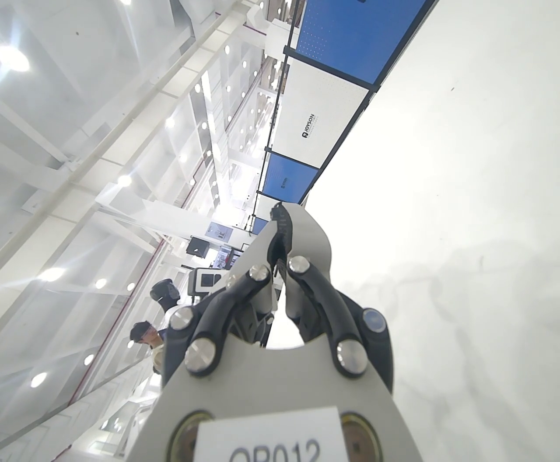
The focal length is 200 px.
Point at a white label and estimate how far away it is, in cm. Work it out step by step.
Pixel: (309, 435)
Endpoints: (197, 434), (342, 434)
Apparent span = 342 - 197 = 145 px
Actual span ≈ 3.6 cm
Depth = focal length · actual span / apparent span = 200 · 3.6 / 145 = 5.0 cm
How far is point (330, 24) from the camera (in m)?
1.703
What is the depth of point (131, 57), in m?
3.769
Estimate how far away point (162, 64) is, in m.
4.419
